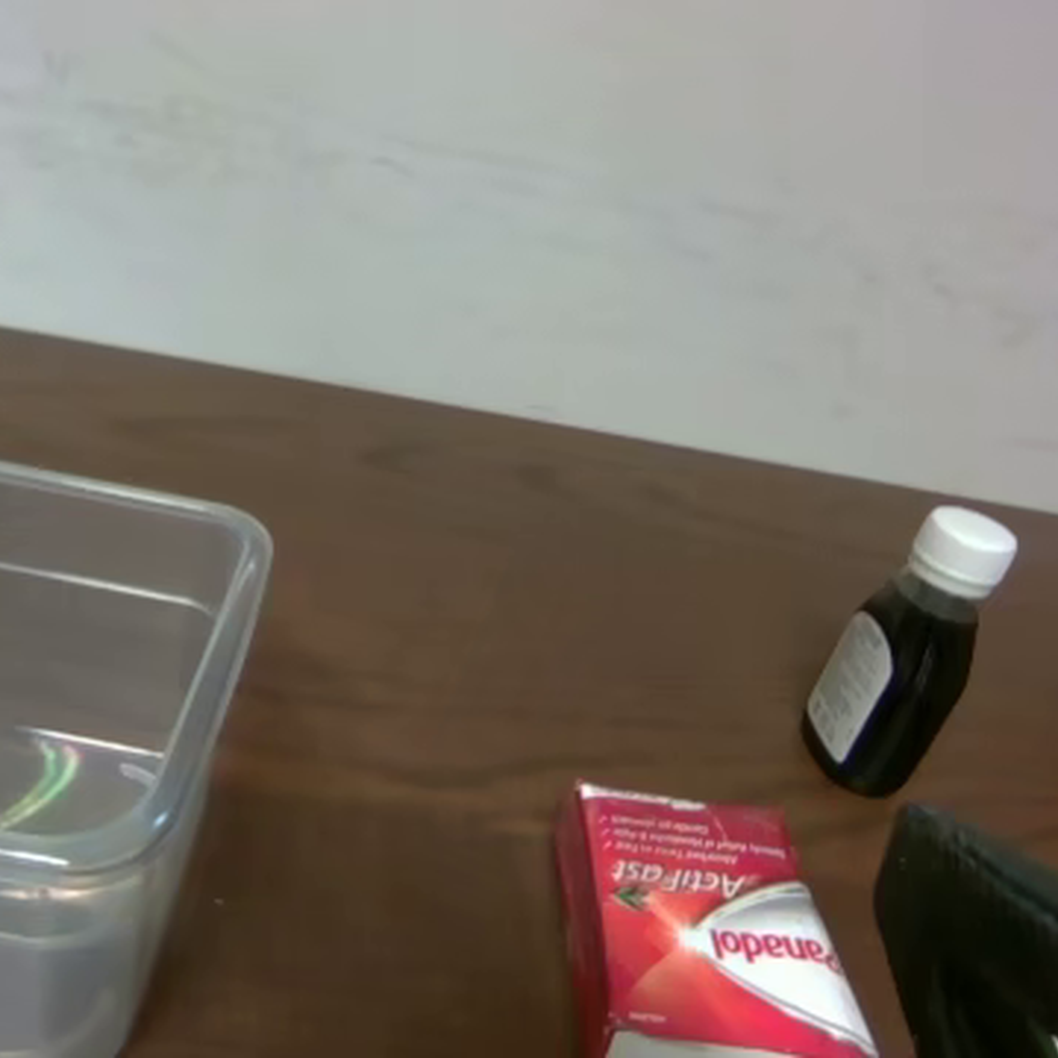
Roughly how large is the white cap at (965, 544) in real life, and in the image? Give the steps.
Actual span ≈ 2.9 cm
Edges: (943, 590), (980, 516)
Apparent span = sqrt((980 - 943)^2 + (590 - 516)^2) = 83 px
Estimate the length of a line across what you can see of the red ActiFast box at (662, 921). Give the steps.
Actual span ≈ 6.9 cm
Edges: (568, 921), (821, 921)
Apparent span = 821 - 568 = 253 px
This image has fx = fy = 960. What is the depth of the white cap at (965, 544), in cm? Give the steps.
Distance = focal length * actual span / apparent span = 960 * 2.9 / 83 = 33.5 cm
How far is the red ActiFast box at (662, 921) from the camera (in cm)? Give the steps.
Distance = focal length * actual span / apparent span = 960 * 6.9 / 253 = 26.2 cm
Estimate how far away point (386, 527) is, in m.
0.476
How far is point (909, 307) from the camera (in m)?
0.574
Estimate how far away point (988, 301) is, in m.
0.571
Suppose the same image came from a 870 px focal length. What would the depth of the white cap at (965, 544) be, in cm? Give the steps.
Distance = focal length * actual span / apparent span = 870 * 2.9 / 83 = 30.4 cm
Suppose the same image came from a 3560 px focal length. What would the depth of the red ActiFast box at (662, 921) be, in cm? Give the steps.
Distance = focal length * actual span / apparent span = 3560 * 6.9 / 253 = 97.1 cm
